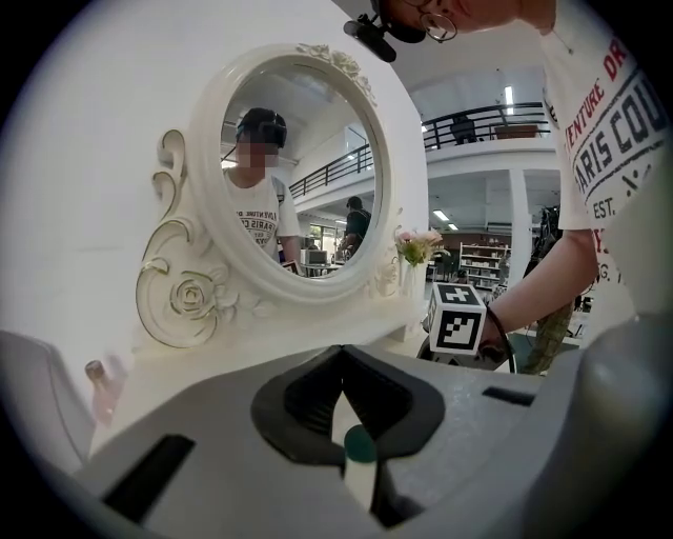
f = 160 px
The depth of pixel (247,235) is 8.5 inches.
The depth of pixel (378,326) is 13.7 inches.
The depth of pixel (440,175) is 88.2 inches.
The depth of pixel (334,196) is 147.6 inches.
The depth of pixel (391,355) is 3.5 inches.
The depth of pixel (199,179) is 6.2 inches.
